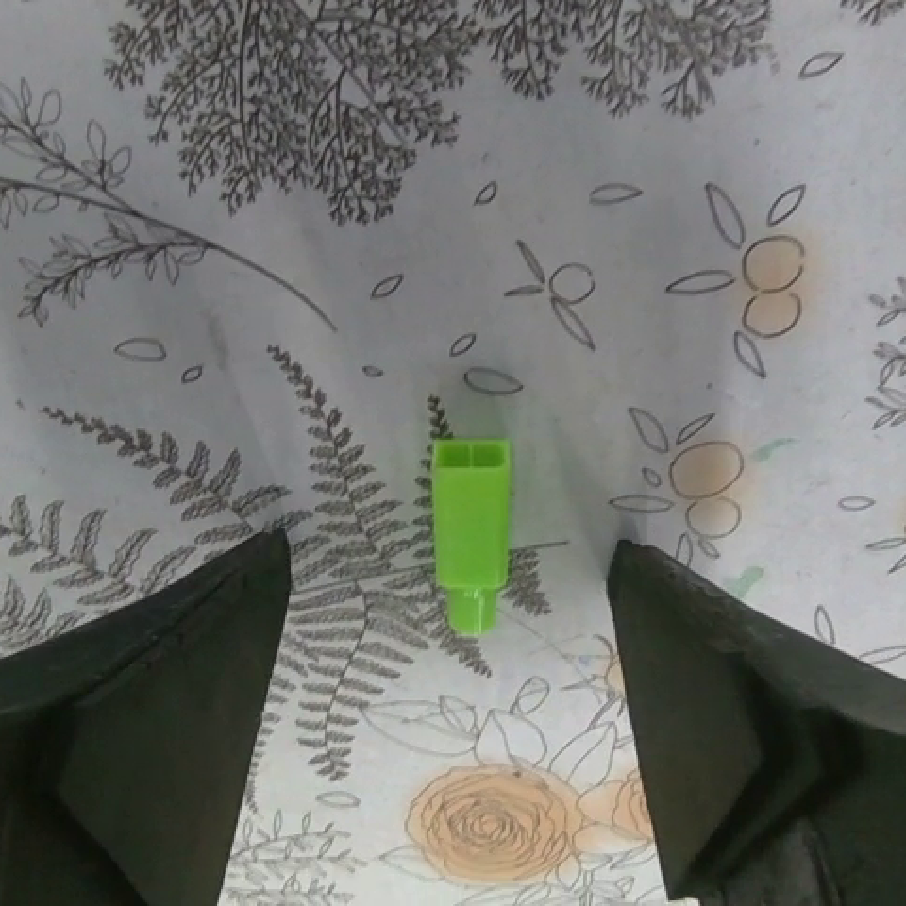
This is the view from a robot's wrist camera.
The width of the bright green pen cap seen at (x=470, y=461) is 13 mm.
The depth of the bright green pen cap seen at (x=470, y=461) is 137 mm.
